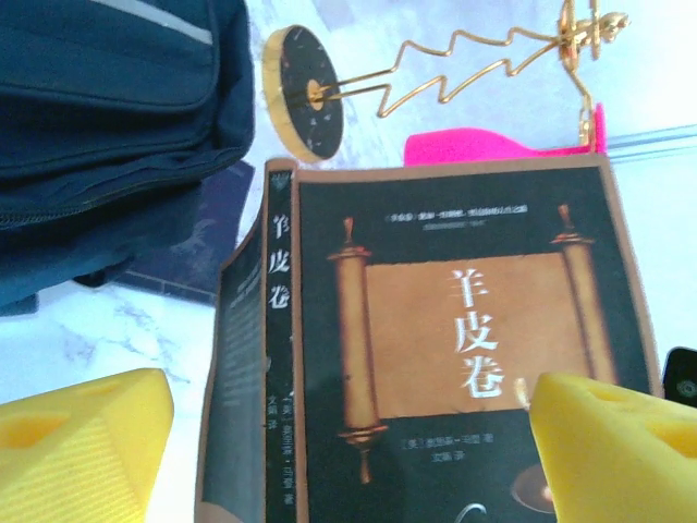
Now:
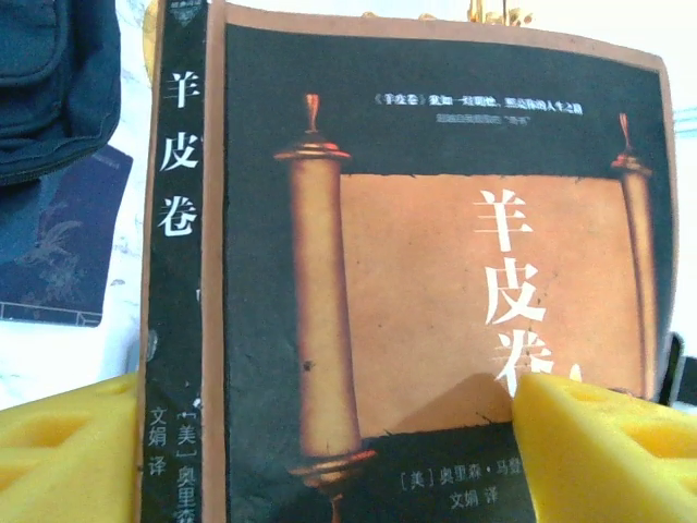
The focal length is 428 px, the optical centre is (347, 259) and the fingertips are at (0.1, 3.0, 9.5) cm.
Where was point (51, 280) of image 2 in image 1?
[194, 267]
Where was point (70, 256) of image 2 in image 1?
[207, 248]
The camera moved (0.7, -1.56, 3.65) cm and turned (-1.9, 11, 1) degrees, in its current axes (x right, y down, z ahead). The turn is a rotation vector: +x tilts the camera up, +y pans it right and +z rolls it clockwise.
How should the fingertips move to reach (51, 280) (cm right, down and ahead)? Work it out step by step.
Same point in image 1: (194, 267)
Lens distortion: too large to triangulate
Depth by eye ~ 27.0 cm
Right of the camera ~ -18.9 cm
Down from the camera ~ 1.3 cm
Offset = (right, down, depth) - fingertips = (-18.9, 1.3, 27.0) - (0.1, 3.0, 9.5) = (-19.0, -1.7, 17.5) cm
Would the fingertips close on that exact spot? no
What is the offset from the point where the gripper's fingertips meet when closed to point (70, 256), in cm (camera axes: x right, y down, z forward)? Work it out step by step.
Same point in image 1: (207, 248)
Lens distortion: small, but the shift is too small to rely on once the turn is undone
Depth by eye ~ 28.4 cm
Right of the camera ~ -18.6 cm
Down from the camera ~ -0.2 cm
Offset = (right, down, depth) - fingertips = (-18.6, -0.2, 28.4) - (0.1, 3.0, 9.5) = (-18.7, -3.2, 18.9) cm
Would the fingertips close on that exact spot? no
